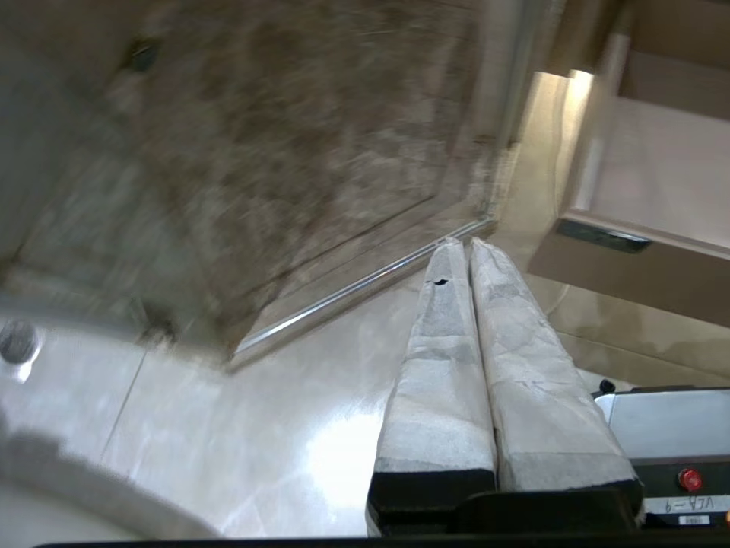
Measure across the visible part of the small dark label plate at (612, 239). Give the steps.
Real span: about 10.4 cm
Edges: (555, 225), (646, 248)
Span in pixels = sqrt((646 - 555)^2 + (248 - 225)^2) = 94 px
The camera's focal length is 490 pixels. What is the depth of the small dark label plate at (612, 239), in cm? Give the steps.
Depth = focal length * real span / span in pixels = 490 * 10.4 / 94 = 54.2 cm
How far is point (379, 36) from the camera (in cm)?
111.3
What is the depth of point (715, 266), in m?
0.53
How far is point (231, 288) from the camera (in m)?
0.97
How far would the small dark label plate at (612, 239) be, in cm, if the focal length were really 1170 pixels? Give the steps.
Depth = focal length * real span / span in pixels = 1170 * 10.4 / 94 = 129.4 cm
